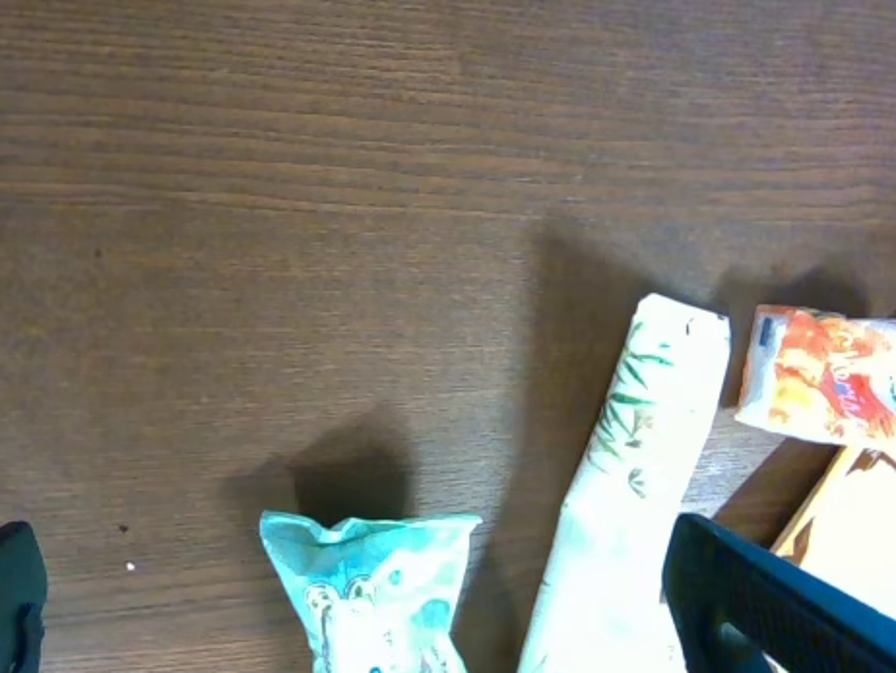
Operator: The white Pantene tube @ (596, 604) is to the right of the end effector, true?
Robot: yes
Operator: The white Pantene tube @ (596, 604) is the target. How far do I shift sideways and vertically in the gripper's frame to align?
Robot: 3.8 inches right / 5.3 inches down
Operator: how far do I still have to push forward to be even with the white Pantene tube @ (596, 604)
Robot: approximately 4.2 inches
